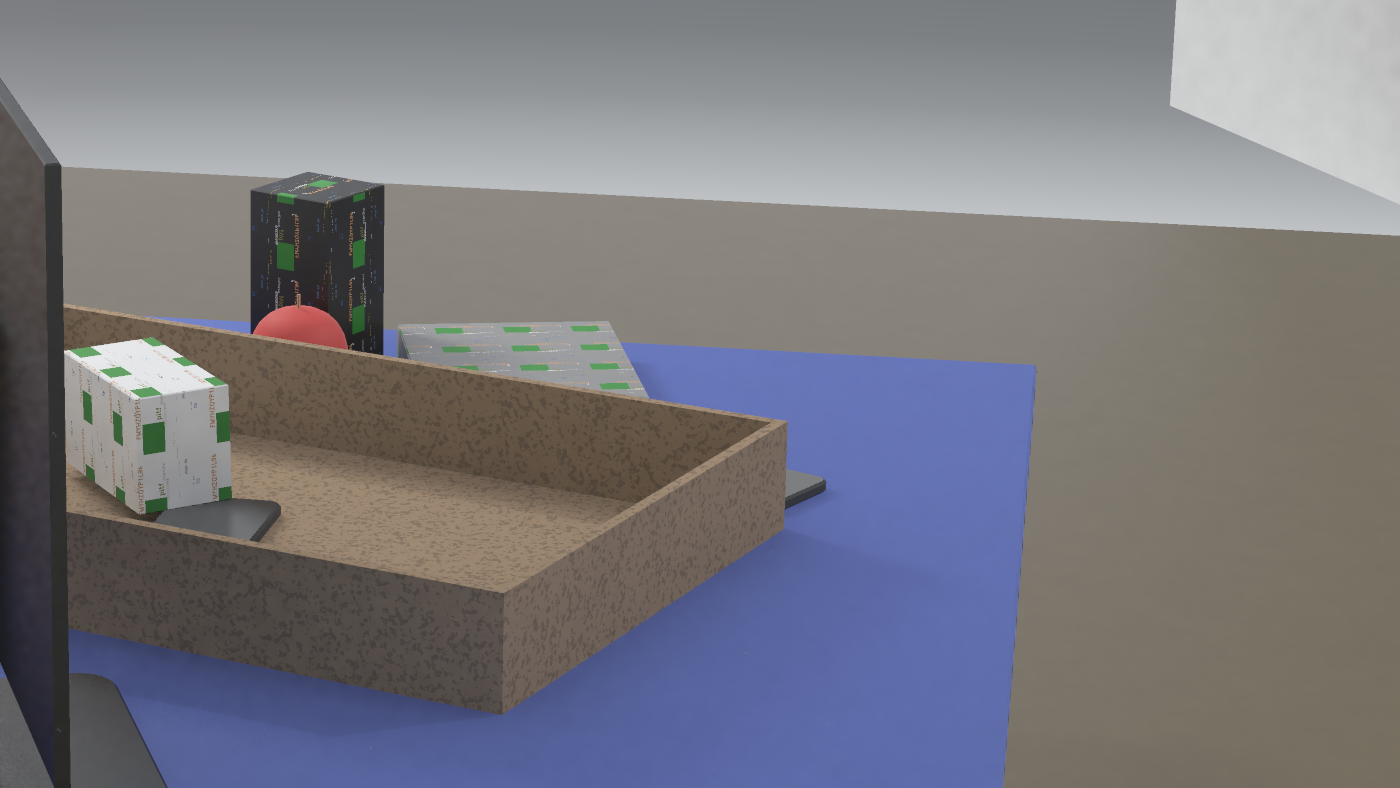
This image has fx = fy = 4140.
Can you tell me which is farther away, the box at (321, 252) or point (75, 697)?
box at (321, 252)
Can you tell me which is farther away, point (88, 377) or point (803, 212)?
point (803, 212)
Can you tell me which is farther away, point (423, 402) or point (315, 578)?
point (423, 402)
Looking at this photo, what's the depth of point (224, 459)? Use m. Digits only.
2.74
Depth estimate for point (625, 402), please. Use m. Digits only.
2.78
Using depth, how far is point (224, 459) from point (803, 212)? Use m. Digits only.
4.62
